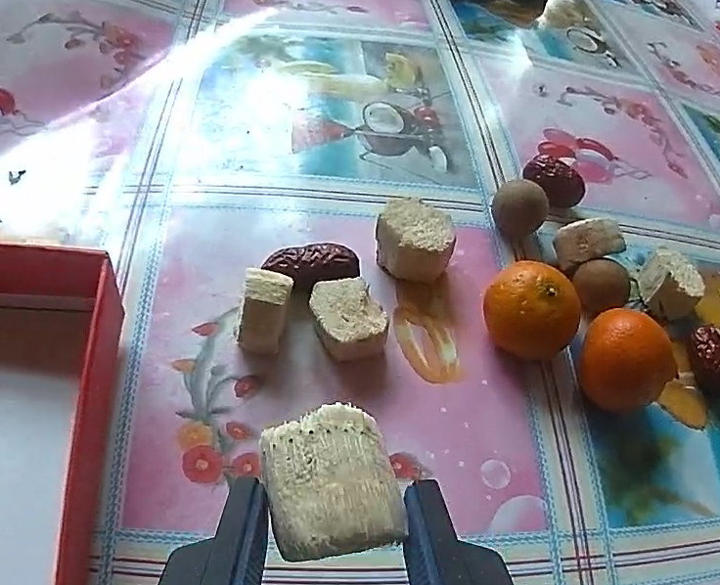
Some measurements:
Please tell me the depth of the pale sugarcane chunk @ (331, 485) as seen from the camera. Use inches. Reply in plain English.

The depth of the pale sugarcane chunk @ (331, 485) is 4.2in.

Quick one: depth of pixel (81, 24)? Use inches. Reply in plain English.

Seen from the camera, pixel (81, 24) lies at a depth of 10.9in.

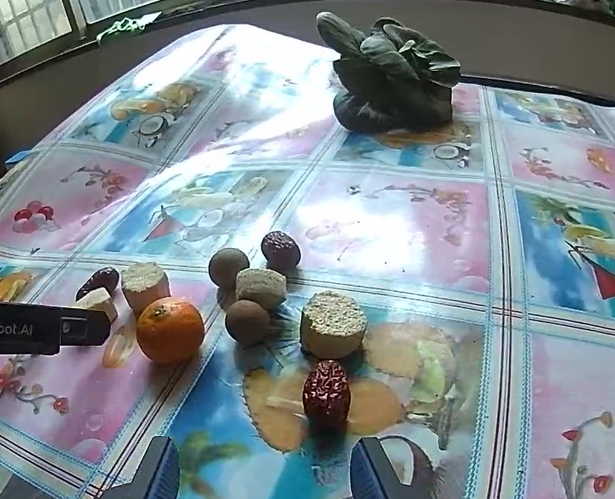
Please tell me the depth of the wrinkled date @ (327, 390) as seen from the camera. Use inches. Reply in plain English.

The depth of the wrinkled date @ (327, 390) is 6.6in.

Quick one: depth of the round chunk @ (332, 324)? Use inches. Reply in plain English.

Seen from the camera, the round chunk @ (332, 324) lies at a depth of 7.7in.

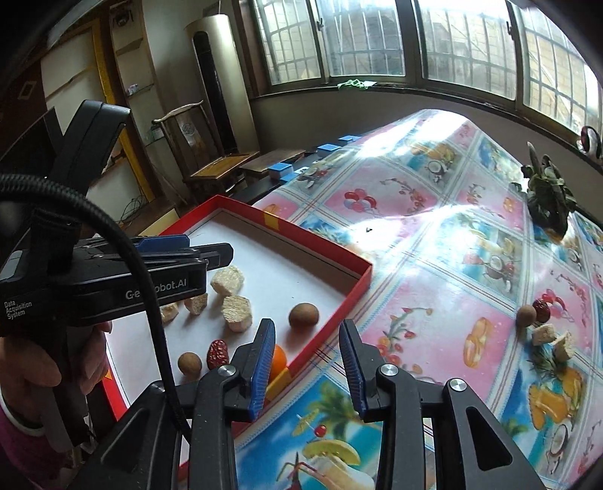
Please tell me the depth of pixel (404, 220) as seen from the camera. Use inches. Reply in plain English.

The depth of pixel (404, 220) is 11.1in.

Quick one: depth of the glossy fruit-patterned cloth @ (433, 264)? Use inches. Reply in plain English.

Seen from the camera, the glossy fruit-patterned cloth @ (433, 264) lies at a depth of 8.8in.

